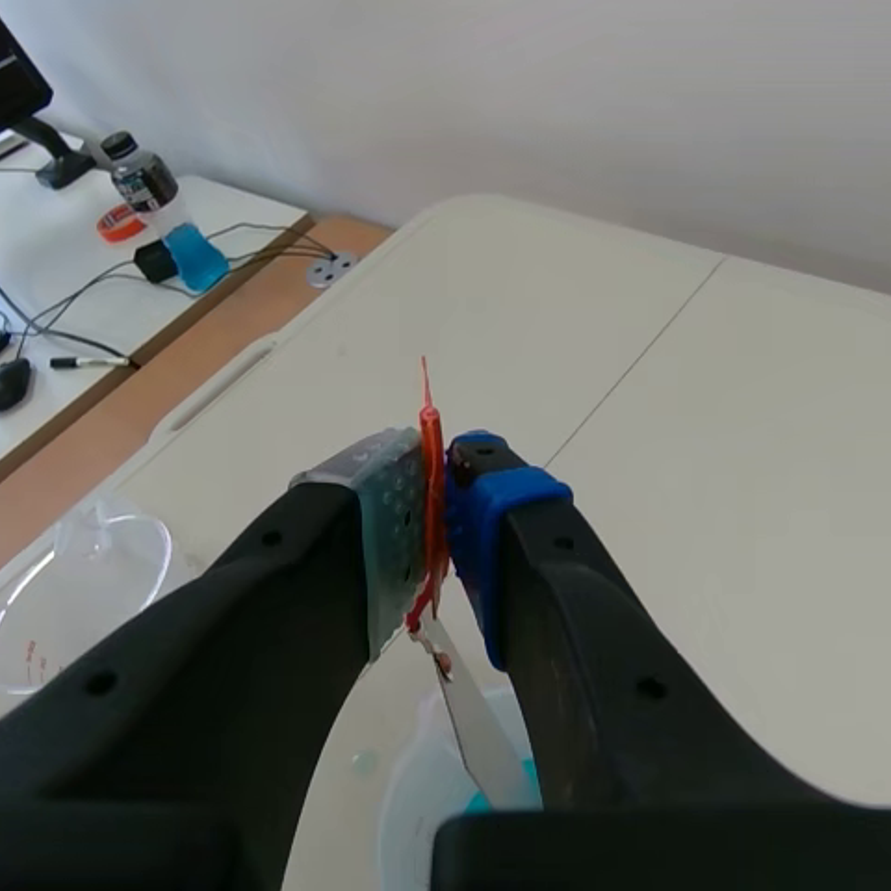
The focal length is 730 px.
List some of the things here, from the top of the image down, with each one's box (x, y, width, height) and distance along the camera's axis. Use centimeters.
1. plastic bottle: [102, 132, 128, 161], 92.9 cm
2. black power adapter: [134, 239, 44, 45], 106.4 cm

